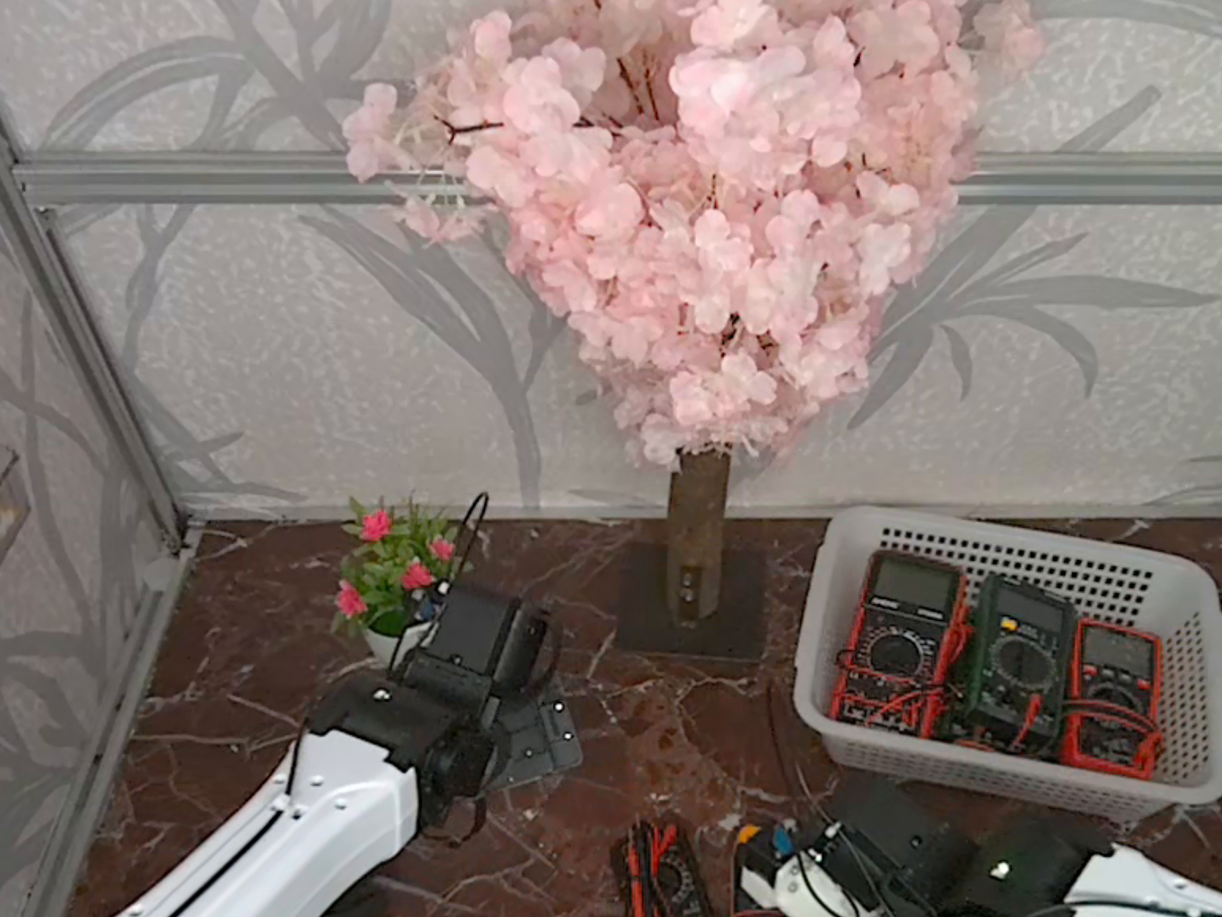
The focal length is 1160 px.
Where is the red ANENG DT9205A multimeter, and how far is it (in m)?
(901, 664), 1.003 m
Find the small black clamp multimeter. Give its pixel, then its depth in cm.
(666, 908), 90.6 cm
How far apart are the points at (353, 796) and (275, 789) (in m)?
0.036
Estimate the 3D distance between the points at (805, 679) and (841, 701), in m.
0.043
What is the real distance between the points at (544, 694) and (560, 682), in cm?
1.4
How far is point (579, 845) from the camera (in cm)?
98.6
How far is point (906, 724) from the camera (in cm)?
97.9
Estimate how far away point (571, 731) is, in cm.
81.9
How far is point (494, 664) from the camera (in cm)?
66.7
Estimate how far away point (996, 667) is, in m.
1.008
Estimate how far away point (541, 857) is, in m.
0.982
